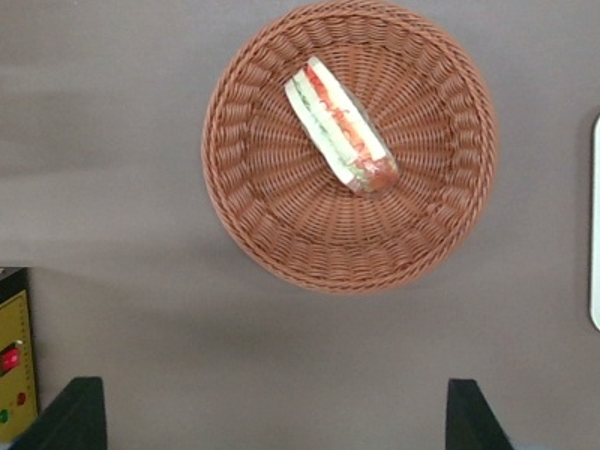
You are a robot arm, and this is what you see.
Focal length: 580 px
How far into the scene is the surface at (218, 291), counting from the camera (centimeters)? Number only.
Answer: 67.1
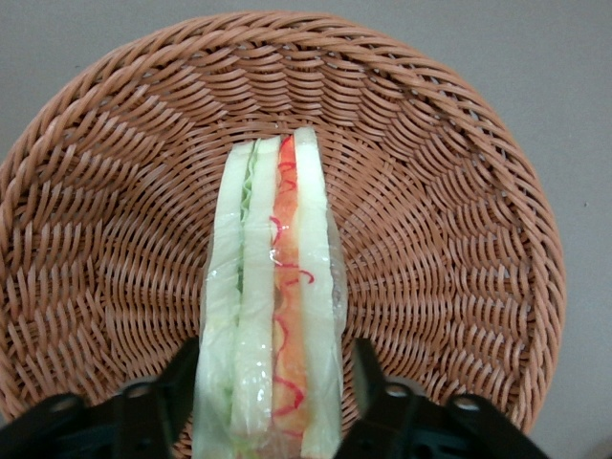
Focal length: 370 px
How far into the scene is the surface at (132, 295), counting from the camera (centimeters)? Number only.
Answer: 22.6
